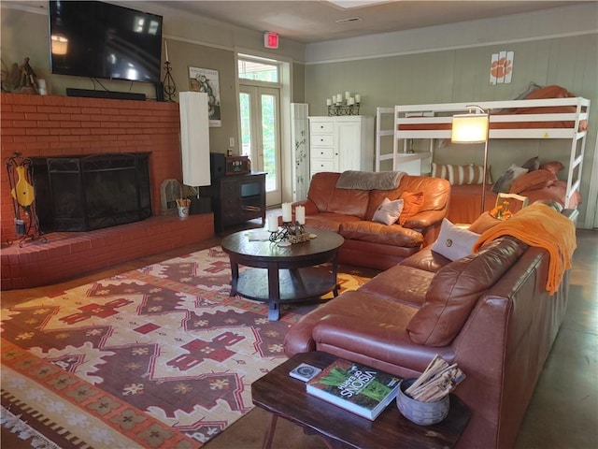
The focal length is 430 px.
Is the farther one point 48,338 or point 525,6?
point 525,6

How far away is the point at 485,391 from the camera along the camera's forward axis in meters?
1.46

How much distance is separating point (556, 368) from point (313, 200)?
295 cm

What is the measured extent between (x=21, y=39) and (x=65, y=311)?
2.57m

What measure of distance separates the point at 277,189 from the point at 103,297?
14.4 feet

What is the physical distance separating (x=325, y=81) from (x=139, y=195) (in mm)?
3921

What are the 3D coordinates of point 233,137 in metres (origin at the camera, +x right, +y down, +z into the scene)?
(-0.95, -1.25, 6.29)

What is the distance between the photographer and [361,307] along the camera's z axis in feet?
7.37

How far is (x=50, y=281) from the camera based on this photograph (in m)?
3.86

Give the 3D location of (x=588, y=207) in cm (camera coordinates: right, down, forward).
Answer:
(367, -22, 552)

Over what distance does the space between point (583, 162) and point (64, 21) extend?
19.9 ft

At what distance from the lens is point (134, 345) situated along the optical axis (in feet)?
8.96

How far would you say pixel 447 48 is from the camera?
6156 mm

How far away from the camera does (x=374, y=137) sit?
701 centimetres

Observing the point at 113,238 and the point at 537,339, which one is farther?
the point at 113,238

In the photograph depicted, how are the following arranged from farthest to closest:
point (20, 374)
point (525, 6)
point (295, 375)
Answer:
point (525, 6) → point (20, 374) → point (295, 375)

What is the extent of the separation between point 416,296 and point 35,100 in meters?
3.74

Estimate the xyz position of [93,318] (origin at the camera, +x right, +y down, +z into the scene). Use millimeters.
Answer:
(-1476, 676, 3129)

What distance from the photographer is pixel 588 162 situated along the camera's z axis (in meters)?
5.44

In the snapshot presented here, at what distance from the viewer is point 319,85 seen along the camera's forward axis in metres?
7.46

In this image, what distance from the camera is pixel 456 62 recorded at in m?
6.11

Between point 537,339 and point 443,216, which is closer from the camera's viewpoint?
point 537,339

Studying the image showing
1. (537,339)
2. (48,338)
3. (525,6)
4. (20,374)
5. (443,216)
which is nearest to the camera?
(537,339)
